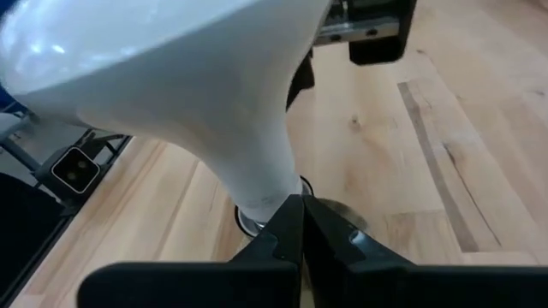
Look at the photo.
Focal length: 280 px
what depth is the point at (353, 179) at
0.228 metres.
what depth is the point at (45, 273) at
0.256 metres.
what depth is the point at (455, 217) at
0.179 metres.
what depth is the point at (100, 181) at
0.341 metres.
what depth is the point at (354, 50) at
0.178 metres.
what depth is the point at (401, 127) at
0.252 metres.
